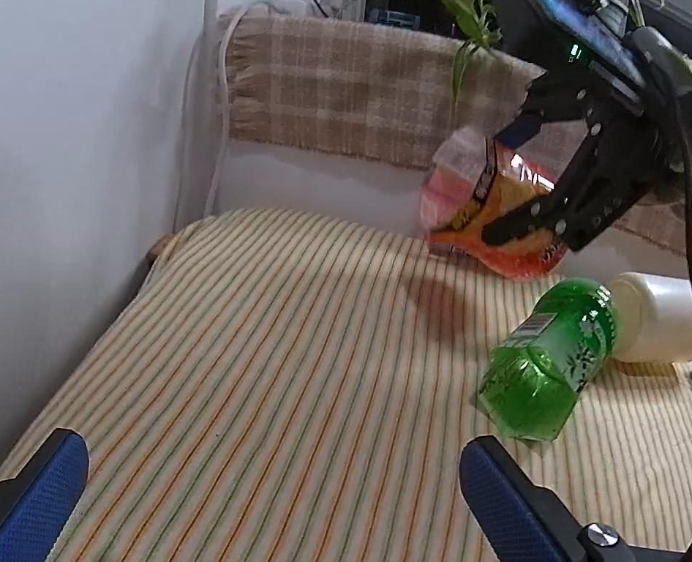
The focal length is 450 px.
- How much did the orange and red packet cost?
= Can't tell from the photo.
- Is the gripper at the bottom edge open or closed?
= The gripper is open, with its two blue-padded fingers wide apart.
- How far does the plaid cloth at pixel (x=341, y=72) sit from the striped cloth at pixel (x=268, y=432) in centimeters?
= 33.1
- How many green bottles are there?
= Just one.
